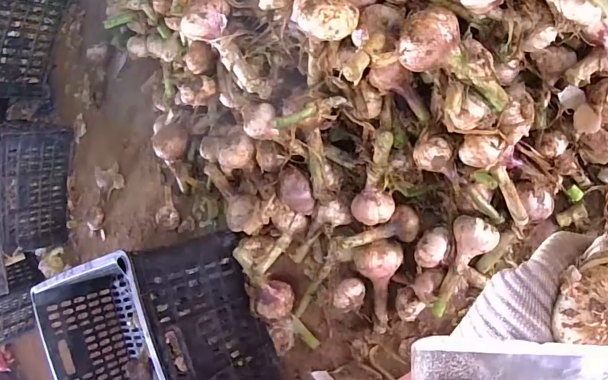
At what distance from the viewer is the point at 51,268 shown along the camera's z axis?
94.3 cm

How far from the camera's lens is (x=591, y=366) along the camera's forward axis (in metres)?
0.136

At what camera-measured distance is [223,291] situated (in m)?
0.582

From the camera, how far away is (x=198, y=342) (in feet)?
1.644

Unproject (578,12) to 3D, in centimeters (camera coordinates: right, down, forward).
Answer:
(21.8, -16.6, 26.6)

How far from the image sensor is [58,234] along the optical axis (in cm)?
91.0

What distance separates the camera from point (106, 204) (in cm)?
83.8

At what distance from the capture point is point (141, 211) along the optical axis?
776 millimetres

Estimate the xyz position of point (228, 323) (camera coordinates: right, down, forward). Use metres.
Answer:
(-0.117, 0.190, 0.569)

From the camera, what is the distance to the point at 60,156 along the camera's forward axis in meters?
0.893

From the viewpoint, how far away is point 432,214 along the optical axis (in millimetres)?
491

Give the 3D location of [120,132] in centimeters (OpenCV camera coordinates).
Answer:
(-41.6, -14.1, 83.8)
